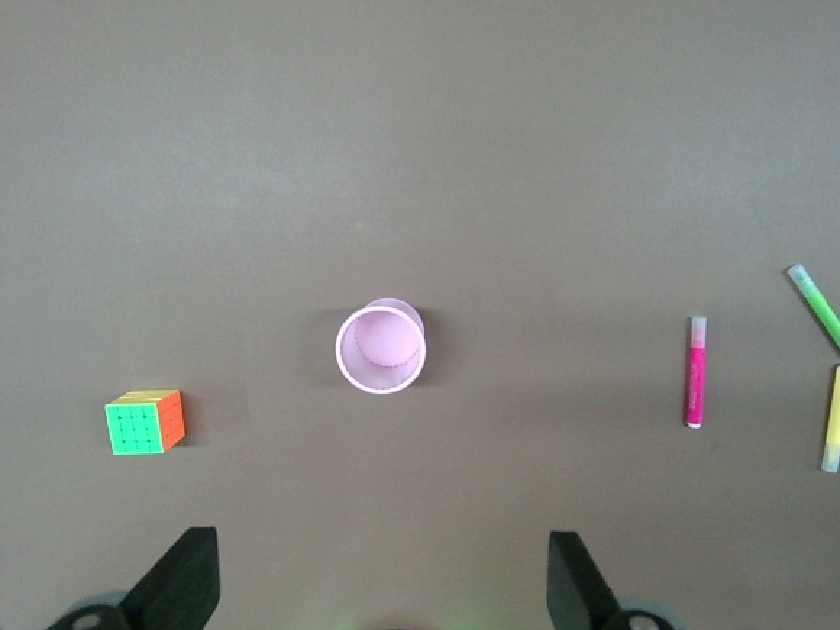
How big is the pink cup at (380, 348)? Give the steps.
True span ≈ 9.7 cm
Opposite edges: (380, 299), (380, 393)
Apparent span = 393 − 299 = 94 px
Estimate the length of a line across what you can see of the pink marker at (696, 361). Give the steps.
True span ≈ 13.1 cm
Opposite edges: (694, 428), (698, 316)
Apparent span = √((698 − 694)² + (428 − 316)²) = 112 px
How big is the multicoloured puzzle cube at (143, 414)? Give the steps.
True span ≈ 7.5 cm
Opposite edges: (141, 390), (148, 453)
Apparent span = √((148 − 141)² + (453 − 390)²) = 63 px
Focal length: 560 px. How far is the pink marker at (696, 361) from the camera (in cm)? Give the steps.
Distance from the camera = focal length × true span / apparent span = 560 × 13.1 / 112 = 65.5 cm
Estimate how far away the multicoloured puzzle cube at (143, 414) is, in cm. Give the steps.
Distance from the camera = focal length × true span / apparent span = 560 × 7.5 / 63 = 66.7 cm
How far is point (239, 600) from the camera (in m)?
0.731
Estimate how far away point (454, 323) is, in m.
0.651
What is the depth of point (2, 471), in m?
0.702
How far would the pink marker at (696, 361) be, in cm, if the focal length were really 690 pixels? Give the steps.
Distance from the camera = focal length × true span / apparent span = 690 × 13.1 / 112 = 80.7 cm
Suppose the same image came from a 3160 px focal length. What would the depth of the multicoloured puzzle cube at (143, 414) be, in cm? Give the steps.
Distance from the camera = focal length × true span / apparent span = 3160 × 7.5 / 63 = 376.2 cm
